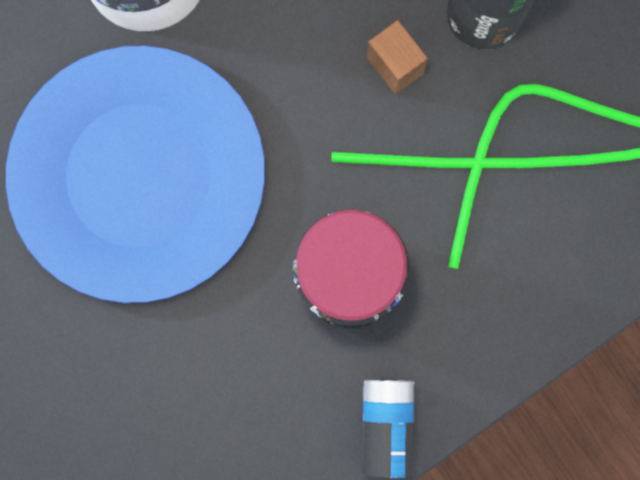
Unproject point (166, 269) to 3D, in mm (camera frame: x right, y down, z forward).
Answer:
(-104, 20, 676)

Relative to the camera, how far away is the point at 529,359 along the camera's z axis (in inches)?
26.55

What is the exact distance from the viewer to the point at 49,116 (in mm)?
688

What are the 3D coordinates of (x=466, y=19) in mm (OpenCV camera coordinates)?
(96, -144, 652)

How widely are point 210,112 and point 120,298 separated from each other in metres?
0.141

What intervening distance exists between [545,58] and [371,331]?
22.6 centimetres

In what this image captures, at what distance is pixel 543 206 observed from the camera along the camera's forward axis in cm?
68.5

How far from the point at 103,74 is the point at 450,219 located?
0.260m

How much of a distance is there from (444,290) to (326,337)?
8.7 cm

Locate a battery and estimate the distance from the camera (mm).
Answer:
[388,428], 639 mm

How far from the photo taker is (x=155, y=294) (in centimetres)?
67.0

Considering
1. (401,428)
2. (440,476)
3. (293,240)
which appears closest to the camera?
(401,428)

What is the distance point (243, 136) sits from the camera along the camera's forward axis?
0.682 meters

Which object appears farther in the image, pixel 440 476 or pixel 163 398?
pixel 440 476

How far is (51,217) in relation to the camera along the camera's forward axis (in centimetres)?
68.2

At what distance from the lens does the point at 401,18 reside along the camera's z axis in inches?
27.65

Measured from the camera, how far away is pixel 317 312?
597 millimetres

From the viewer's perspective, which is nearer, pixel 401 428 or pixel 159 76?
pixel 401 428
